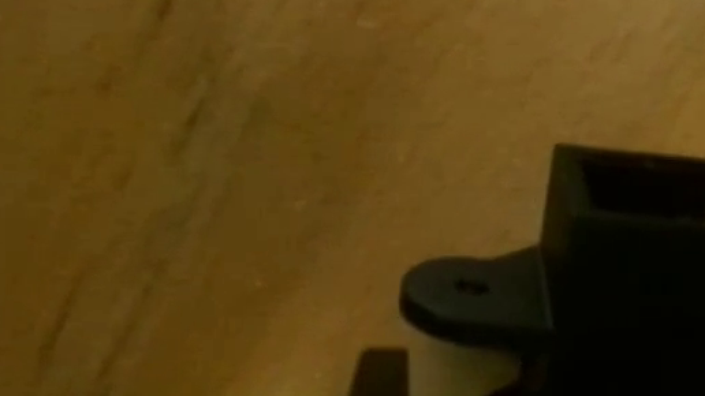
**Question:** Find the depth of the surface at (227, 120). Reply in plain English.
**Answer:** The range from the camera to the surface at (227, 120) is 0.188 meters.

**Question:** Distance of the black block located at (645, 362) from the lens? Reply in plain English.
**Answer:** In camera coordinates, the black block located at (645, 362) has a depth of 0.157 meters.

**Question:** Can you tell how far the surface at (379, 33) is from the camera? Reply in plain English.
**Answer:** The distance from the camera to the surface at (379, 33) comes out to 0.179 meters.

**Question:** i need the depth for the surface at (68, 104)
Reply in plain English.
**Answer:** Along the camera's viewing axis, the surface at (68, 104) is 0.190 meters out.

**Question:** Estimate depth: the surface at (7, 190). Reply in plain English.
**Answer:** The camera is separated from the surface at (7, 190) by 0.197 meters.

**Question:** Depth difference? the surface at (339, 290) vs. the surface at (664, 242). Reply in plain English.
**Answer:** In this image, the surface at (339, 290) is behind the surface at (664, 242) by roughly 0.047 meters.

**Question:** Compute the depth of the surface at (263, 205) in camera coordinates. Reply in plain English.
**Answer:** Measured from the camera, the surface at (263, 205) is 0.193 meters away.

